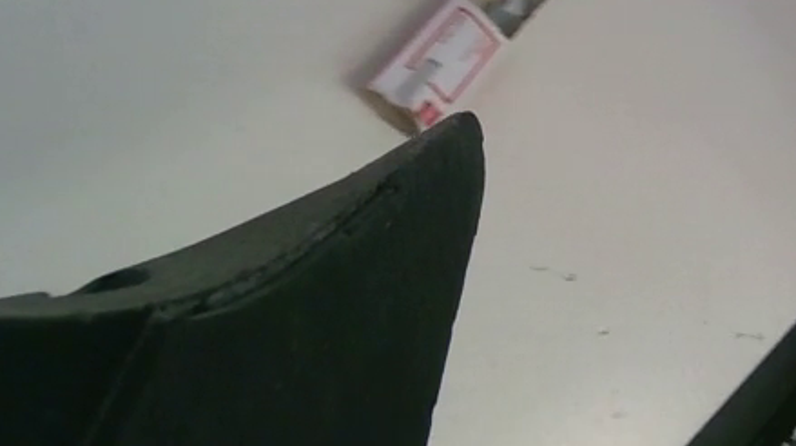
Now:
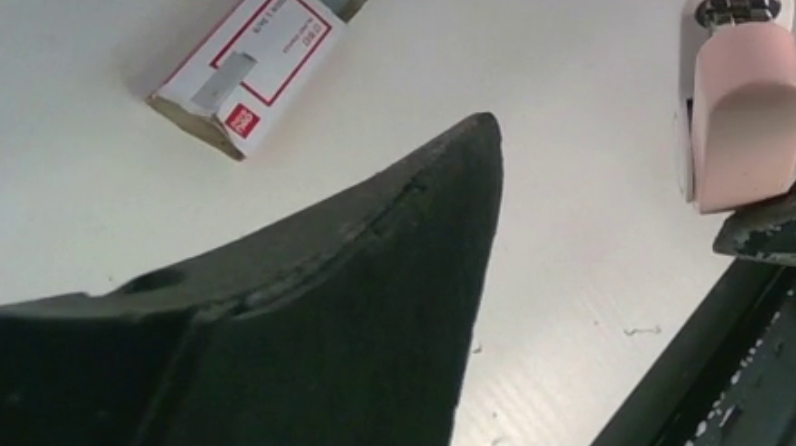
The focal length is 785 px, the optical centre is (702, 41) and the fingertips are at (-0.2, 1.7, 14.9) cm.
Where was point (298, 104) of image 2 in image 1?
[472, 103]
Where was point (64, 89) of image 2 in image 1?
[299, 79]
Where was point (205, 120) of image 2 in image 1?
[402, 111]
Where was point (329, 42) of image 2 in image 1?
[496, 54]
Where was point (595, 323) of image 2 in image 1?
[704, 323]
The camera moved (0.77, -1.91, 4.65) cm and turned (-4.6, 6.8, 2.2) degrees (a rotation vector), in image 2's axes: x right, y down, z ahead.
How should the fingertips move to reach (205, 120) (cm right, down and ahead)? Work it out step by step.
Match in image 1: (402, 111)
Lens distortion: small
With the camera's turn undone = (402, 111) rotated by (4.6, -6.8, -2.2) degrees = (293, 64)
Shift in x = 293 - 205 = 88 px
Pixels from centre = 293 - 702 = -409 px
Depth = (focal length * move right - pixels from centre * move ahead) / shift = (785 * 0.77 - (-409) * 4.65) / 88 = (604.45 - (-1901.85)) / 88 = 2506.3 / 88 = 28.5 cm
Right of the camera ≈ -18.3 cm
Down from the camera ≈ 2.9 cm
From the fingertips = (right, down, depth) - fingertips = (-18.3, 2.9, 28.5) - (-0.2, 1.7, 14.9) = (-18.1, 1.2, 13.6) cm
Between the fingers? no
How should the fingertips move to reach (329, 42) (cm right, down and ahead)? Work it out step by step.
Match in image 1: (496, 54)
Lens distortion: small
With the camera's turn undone = (496, 54) rotated by (4.6, -6.8, -2.2) degrees = (392, 0)
Shift in x = 392 - 329 = 63 px
Pixels from centre = 392 - 702 = -310 px
Depth = (focal length * move right - pixels from centre * move ahead) / shift = (785 * 0.77 - (-310) * 4.65) / 63 = (604.45 - (-1441.5)) / 63 = 2045.95 / 63 = 32.5 cm
Right of the camera = (x - centre x) * depth / focal length = (329 - 702) * 32.5 / 785 = -15.4 cm
Down from the camera = (y - centre y) * depth / focal length = (42 - 41) * 32.5 / 785 = 0.0 cm
From the fingertips = (right, down, depth) - fingertips = (-15.4, 0.0, 32.5) - (-0.2, 1.7, 14.9) = (-15.2, -1.7, 17.6) cm
Between the fingers? no
